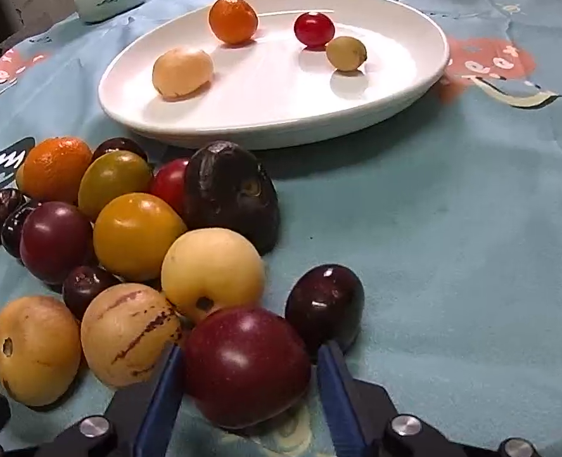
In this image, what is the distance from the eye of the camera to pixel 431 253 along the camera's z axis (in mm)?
159

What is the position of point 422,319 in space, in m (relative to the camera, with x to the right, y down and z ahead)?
(0.054, 0.034, 0.138)

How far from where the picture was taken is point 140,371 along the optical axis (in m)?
0.110

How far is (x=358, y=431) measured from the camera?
0.250 ft

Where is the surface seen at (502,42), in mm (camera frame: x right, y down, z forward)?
(209, -175, 291)

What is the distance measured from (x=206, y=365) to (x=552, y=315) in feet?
0.438

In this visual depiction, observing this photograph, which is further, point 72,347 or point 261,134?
point 261,134

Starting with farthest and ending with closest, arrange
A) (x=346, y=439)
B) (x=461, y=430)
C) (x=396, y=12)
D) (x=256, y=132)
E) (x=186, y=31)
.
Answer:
(x=186, y=31), (x=396, y=12), (x=256, y=132), (x=461, y=430), (x=346, y=439)

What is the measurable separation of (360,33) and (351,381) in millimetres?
302

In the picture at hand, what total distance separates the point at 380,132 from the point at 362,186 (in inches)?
1.88

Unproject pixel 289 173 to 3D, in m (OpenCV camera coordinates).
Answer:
(0.005, -0.029, 0.205)

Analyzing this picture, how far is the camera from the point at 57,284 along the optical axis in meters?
0.162

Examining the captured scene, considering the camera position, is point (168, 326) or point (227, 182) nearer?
point (168, 326)

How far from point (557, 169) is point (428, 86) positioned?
89mm

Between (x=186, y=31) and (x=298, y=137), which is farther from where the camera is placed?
(x=186, y=31)

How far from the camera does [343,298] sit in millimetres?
124

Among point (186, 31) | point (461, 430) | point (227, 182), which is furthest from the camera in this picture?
point (186, 31)

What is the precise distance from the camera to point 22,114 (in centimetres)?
33.3

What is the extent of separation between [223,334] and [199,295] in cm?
2.4

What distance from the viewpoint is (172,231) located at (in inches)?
5.98

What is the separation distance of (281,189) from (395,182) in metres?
0.058

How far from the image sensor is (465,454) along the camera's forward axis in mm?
69

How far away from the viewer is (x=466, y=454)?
0.227ft
